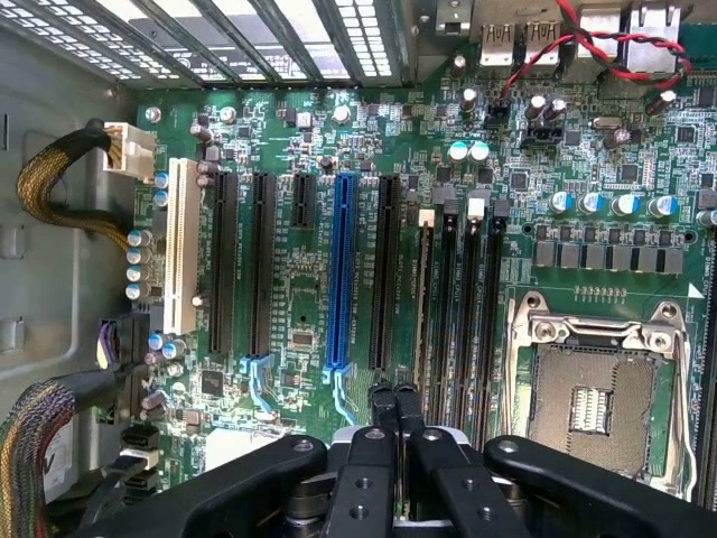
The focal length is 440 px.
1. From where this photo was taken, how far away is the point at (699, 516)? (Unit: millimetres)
75 millimetres
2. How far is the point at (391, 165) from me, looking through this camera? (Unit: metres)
0.207 metres
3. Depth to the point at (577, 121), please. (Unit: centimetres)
19.2 centimetres
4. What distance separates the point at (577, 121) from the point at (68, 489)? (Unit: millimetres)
296 millimetres
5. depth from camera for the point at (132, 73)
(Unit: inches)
8.1 inches
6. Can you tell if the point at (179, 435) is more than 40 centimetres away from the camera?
no
